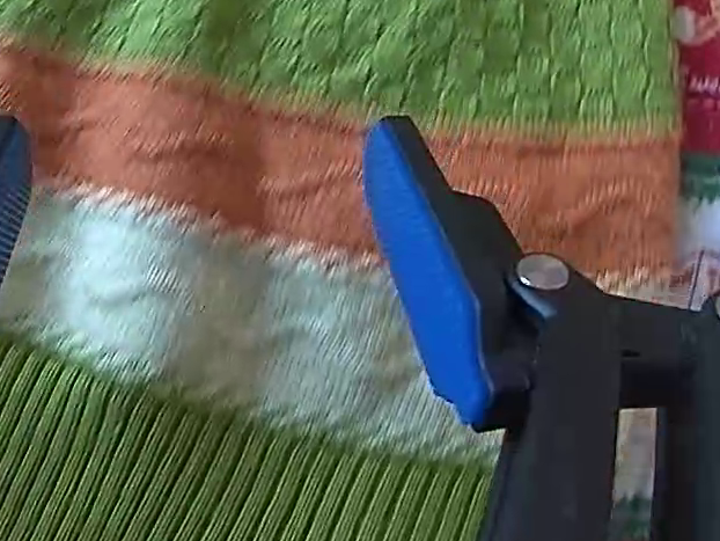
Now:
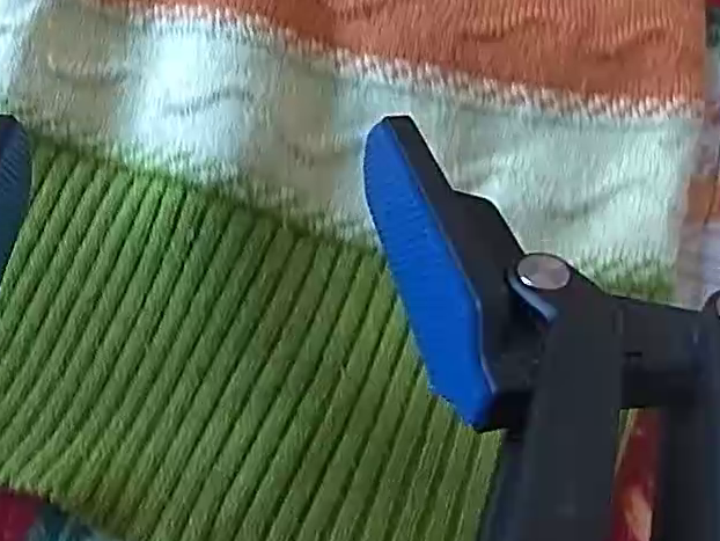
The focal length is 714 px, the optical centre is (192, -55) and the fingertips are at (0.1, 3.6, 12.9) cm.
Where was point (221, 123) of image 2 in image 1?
[145, 320]
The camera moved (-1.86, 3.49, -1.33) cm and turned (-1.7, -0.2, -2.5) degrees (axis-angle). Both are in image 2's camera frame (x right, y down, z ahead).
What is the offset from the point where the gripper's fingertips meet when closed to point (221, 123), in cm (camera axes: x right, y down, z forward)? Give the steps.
Match in image 1: (145, 320)
Lens distortion: too large to triangulate
Depth ≈ 14.7 cm
Right of the camera = (x − centre x) × depth / focal length = (221 − 192) × 14.7 / 714 = 0.6 cm
Down from the camera = (y − centre y) × depth / focal length = (123 − (-55)) × 14.7 / 714 = 3.7 cm
From the fingertips = (right, down, depth) − fingertips = (0.6, 3.7, 14.7) − (0.1, 3.6, 12.9) = (0.5, 0.1, 1.8) cm
Between the fingers? no
